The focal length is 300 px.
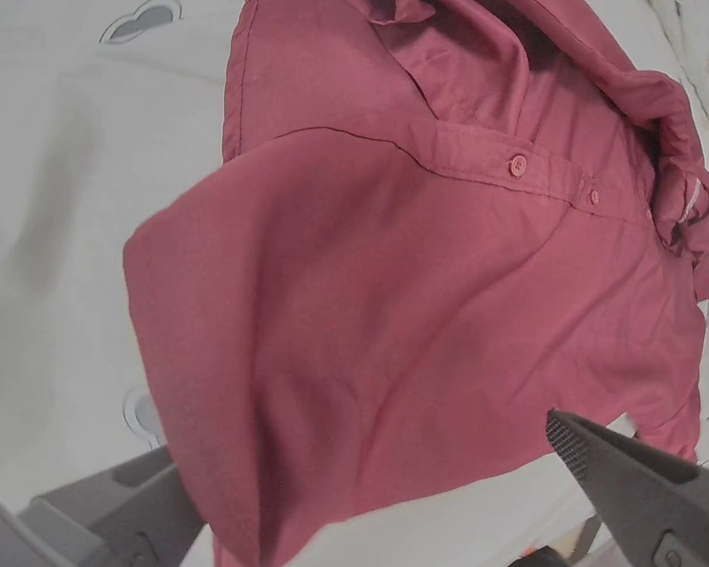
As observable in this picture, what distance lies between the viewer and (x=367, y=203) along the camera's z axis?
12.6 cm

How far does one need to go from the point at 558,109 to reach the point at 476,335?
0.545 ft

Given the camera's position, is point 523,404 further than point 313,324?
Yes

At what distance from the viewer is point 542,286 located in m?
0.165

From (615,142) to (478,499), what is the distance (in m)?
0.312

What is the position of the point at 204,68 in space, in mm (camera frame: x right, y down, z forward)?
(-68, -91, 107)

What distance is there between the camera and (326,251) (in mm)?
119

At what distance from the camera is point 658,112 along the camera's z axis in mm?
149

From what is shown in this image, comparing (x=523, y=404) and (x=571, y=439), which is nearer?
(x=571, y=439)

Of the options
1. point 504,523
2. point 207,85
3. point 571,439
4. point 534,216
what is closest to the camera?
point 571,439

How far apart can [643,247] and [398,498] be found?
0.296 meters

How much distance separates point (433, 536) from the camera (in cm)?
16.8

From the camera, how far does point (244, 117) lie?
0.362 feet

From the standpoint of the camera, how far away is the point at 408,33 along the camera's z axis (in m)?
0.128

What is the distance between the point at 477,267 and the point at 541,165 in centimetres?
8.2

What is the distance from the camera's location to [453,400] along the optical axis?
14.7 cm

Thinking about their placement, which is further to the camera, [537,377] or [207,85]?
[537,377]

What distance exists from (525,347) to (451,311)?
0.212ft

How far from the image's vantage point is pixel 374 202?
12.7 cm

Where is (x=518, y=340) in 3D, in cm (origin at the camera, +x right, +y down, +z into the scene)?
(9.6, 3.5, 16.2)

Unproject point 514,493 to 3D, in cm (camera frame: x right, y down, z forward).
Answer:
(11.8, 16.8, 18.8)

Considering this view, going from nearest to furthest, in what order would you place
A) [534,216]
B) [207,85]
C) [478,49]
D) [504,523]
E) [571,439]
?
[571,439]
[207,85]
[478,49]
[534,216]
[504,523]

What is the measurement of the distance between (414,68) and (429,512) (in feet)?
0.864
